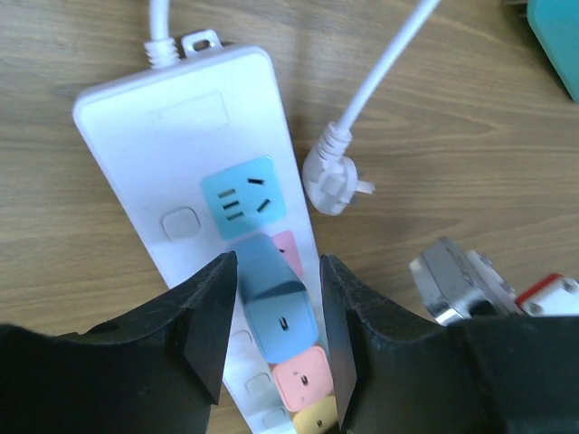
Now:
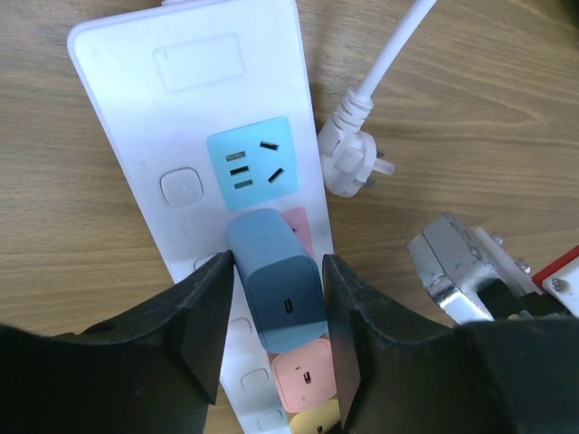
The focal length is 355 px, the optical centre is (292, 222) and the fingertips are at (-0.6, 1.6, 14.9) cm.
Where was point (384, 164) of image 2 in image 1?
[364, 184]
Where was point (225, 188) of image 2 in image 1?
[219, 221]
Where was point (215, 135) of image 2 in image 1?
[208, 177]
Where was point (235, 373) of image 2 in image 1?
[240, 379]
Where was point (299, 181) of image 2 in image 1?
[285, 208]
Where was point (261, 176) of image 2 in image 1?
[250, 208]
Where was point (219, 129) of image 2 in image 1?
[211, 172]
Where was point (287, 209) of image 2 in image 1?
[276, 233]
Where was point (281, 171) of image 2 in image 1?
[268, 201]
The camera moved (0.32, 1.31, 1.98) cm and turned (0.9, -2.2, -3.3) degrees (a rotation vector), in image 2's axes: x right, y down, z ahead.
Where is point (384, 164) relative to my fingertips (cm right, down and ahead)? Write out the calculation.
In image 1: (364, 184)
Lens distortion: small
With the camera's turn undone = (364, 184) rotated by (-0.9, 2.2, 3.3) degrees = (380, 194)
Disparity in y = 194 - 164 = 30 px
Pixels from centre = 194 - 222 = -28 px
Depth = (focal length * move down - pixels from centre * move ahead) / disparity = (355 * 1.31 - (-28) * 1.98) / 30 = (465.05 - (-55.44)) / 30 = 520.49 / 30 = 17.3 cm
Right of the camera = (x - centre x) * depth / focal length = (384 - 292) * 17.3 / 355 = 4.5 cm
Down from the camera = (y - centre y) * depth / focal length = (164 - 222) * 17.3 / 355 = -2.8 cm
From the fingertips = (right, down, depth) - fingertips = (4.5, -2.8, 17.3) - (-0.6, 1.6, 14.9) = (5.1, -4.4, 2.4) cm
Between the fingers? no
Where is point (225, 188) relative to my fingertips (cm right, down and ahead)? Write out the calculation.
In image 1: (219, 221)
Lens distortion: small
With the camera's turn undone = (219, 221) rotated by (-0.9, 2.2, 3.3) degrees = (233, 223)
Disparity in y = 223 - 188 = 35 px
Pixels from centre = 223 - 222 = 1 px
Depth = (focal length * move down - pixels from centre * move ahead) / disparity = (355 * 1.31 - 1 * 1.98) / 35 = (465.05 - 1.98) / 35 = 463.07 / 35 = 13.2 cm
Right of the camera = (x - centre x) * depth / focal length = (225 - 292) * 13.2 / 355 = -2.5 cm
Down from the camera = (y - centre y) * depth / focal length = (188 - 222) * 13.2 / 355 = -1.3 cm
From the fingertips = (right, down, depth) - fingertips = (-2.5, -1.3, 13.2) - (-0.6, 1.6, 14.9) = (-1.9, -2.9, -1.7) cm
Between the fingers? no
